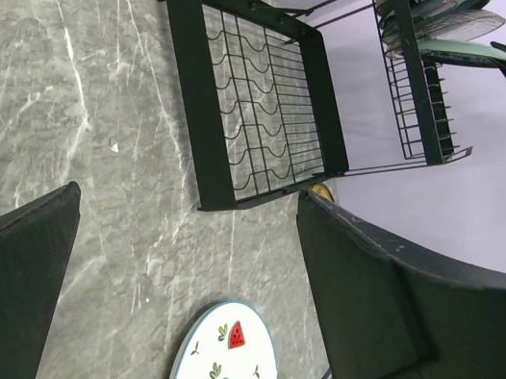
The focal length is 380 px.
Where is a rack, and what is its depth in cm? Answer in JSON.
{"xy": [263, 112], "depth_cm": 60.7}
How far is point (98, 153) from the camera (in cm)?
37.2
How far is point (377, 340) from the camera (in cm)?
8.0
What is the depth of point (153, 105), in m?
0.44
